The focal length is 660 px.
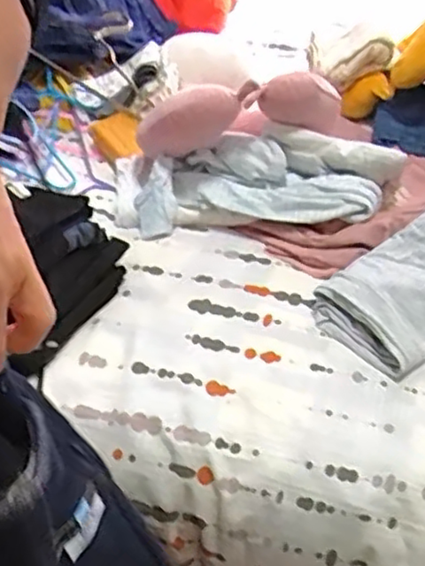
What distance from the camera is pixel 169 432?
0.699 m

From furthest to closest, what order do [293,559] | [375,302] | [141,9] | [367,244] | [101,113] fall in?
[141,9] > [101,113] > [367,244] > [375,302] > [293,559]

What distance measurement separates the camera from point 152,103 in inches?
45.98

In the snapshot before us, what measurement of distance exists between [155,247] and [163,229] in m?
0.028

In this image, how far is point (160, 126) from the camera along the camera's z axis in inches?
36.30

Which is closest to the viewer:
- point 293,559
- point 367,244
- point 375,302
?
point 293,559

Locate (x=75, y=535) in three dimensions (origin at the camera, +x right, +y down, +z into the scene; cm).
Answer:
(-7.4, 13.8, 35.2)

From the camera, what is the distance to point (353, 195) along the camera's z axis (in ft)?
2.980

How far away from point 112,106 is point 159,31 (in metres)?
0.329

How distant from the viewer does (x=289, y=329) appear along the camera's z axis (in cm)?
80.3

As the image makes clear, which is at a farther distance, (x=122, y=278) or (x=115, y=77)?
(x=115, y=77)

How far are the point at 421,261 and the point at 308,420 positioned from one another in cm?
28.7

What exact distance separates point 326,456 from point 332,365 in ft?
0.395

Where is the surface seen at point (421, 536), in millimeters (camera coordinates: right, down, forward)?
(215, 260, 646)

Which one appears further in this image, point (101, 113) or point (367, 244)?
point (101, 113)

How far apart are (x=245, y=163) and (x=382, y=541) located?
1.770 feet

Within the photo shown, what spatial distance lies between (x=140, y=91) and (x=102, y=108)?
0.073 metres

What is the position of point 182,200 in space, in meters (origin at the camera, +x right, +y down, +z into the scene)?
(-0.042, -0.119, 0.982)

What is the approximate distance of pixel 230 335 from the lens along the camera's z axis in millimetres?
793

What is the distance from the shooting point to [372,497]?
65.5cm

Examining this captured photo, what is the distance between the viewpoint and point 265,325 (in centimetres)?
80.5

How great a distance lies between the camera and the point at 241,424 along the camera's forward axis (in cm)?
69.9

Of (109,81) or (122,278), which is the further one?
(109,81)
